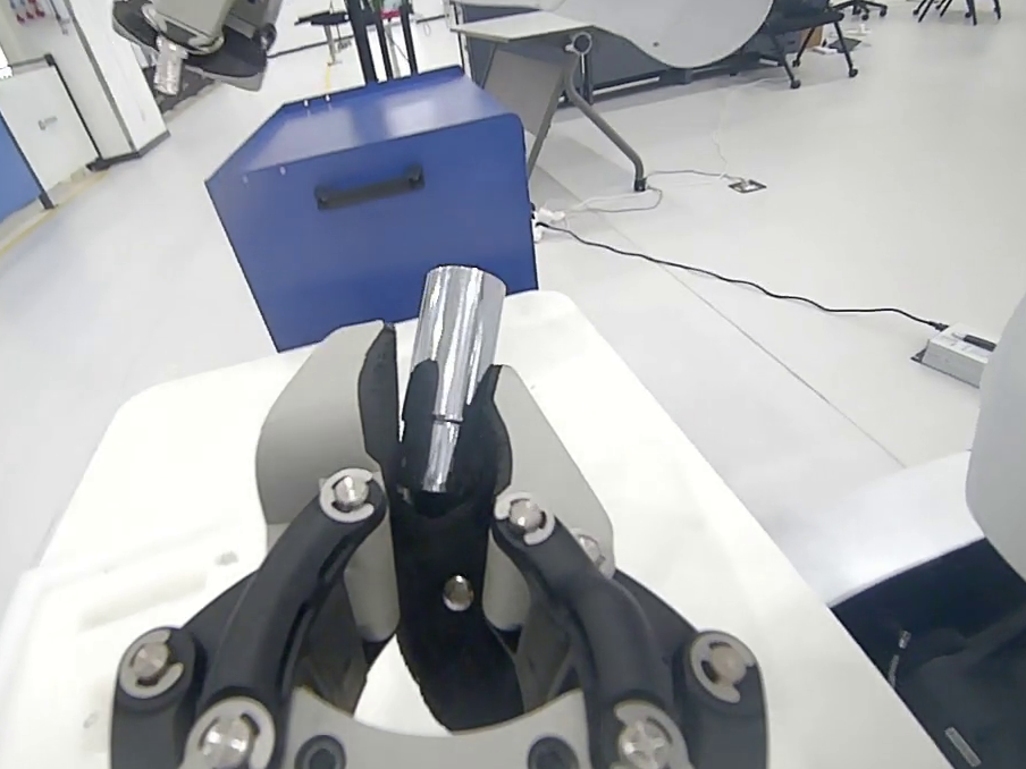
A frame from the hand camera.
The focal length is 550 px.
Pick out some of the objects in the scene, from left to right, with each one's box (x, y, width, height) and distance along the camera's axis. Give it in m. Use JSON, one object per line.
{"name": "blue metal box", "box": [208, 68, 329, 282], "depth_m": 0.703}
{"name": "white power strip", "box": [914, 328, 81, 60], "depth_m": 1.247}

